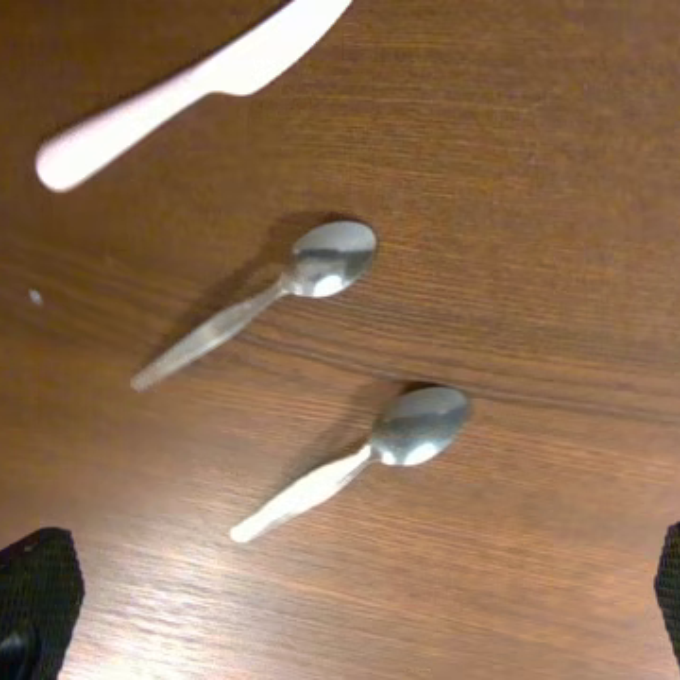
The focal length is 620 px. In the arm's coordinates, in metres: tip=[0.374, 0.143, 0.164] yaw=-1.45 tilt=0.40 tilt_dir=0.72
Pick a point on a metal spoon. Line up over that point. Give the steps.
Metal spoon: pixel (420, 424)
Spot straight below the gripper: (466, 371)
Error right in the image: about -0.018 m
Error up in the image: about -0.022 m
Image right, in the arm's axes = (cos(yaw), sin(yaw)) = (cos(-1.45), sin(-1.45)) = (0.121, -0.993)
Image up, in the arm's axes = (-sin(yaw), cos(yaw)) = (0.993, 0.121)
Move = error right * image right + error up * image up = -0.018 * (0.121, -0.993) + (-0.022) * (0.993, 0.121) = (-0.024, 0.015) m
New position = tip + move = (0.374, 0.143) + (-0.024, 0.015) = (0.350, 0.158) m
Length of the move = sqrt((-0.024)^2 + 0.015^2) = 0.028 m
Lined up before moving (within 0.02 m)? 0.028 >= 0.02, so no
